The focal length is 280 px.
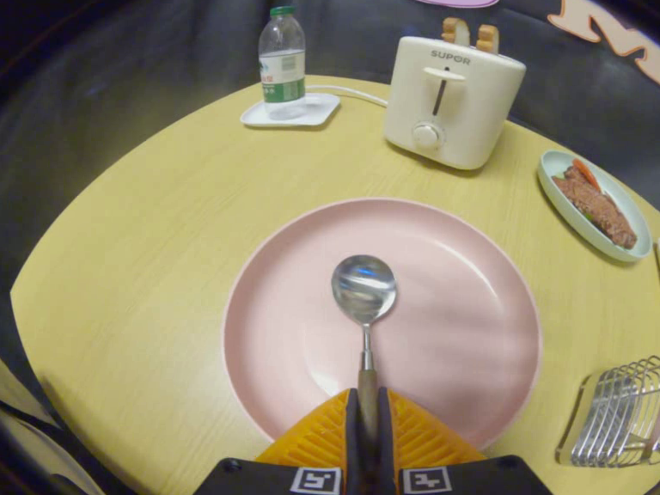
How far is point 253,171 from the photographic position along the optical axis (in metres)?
0.308

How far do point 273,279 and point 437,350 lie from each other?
12.8 centimetres

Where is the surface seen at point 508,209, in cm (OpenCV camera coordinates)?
(19.1, -5.5, 26.2)

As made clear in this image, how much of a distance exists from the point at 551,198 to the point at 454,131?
0.150 m

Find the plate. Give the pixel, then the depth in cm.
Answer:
[469,306], 18.5 cm

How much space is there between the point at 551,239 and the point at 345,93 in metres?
0.457

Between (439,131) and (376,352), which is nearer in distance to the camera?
(376,352)

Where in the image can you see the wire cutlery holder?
(632, 413)

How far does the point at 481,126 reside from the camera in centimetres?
23.3

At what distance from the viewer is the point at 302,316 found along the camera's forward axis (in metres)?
0.188

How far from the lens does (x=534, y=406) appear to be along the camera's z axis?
0.135 metres

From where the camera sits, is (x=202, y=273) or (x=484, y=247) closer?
(x=484, y=247)

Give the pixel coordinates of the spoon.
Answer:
[364,289]

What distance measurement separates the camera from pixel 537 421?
12.6cm

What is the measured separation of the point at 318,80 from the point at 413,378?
2.201ft

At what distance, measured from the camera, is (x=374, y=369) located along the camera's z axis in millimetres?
148

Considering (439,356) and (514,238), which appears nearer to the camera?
(439,356)

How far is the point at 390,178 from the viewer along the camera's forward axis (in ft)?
0.957

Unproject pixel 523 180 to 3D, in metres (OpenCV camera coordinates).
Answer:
(0.247, -0.113, 0.298)

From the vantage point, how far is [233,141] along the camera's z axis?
1.182 ft
